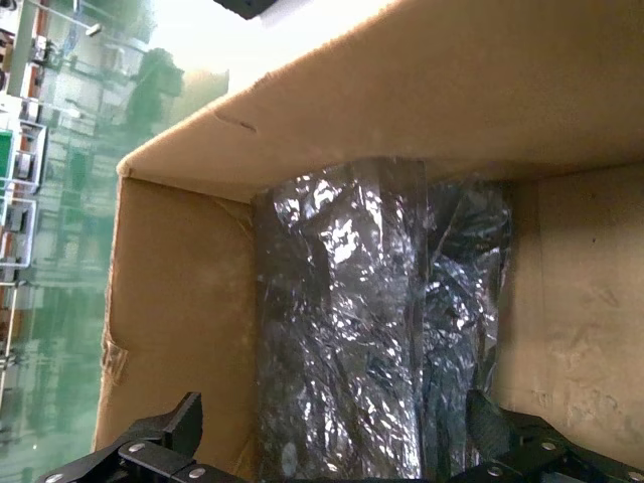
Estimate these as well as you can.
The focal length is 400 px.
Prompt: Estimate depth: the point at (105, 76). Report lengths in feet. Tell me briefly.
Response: Around 12.4ft.

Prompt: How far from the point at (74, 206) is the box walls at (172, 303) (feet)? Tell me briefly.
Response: Straight line: 14.6ft.

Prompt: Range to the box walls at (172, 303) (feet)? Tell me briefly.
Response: Estimated at 0.8ft.

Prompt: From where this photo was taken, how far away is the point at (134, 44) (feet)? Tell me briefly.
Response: The camera is 11.0ft from the point at (134, 44).

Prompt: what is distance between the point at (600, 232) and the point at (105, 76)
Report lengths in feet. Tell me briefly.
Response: My estimate is 14.8ft.

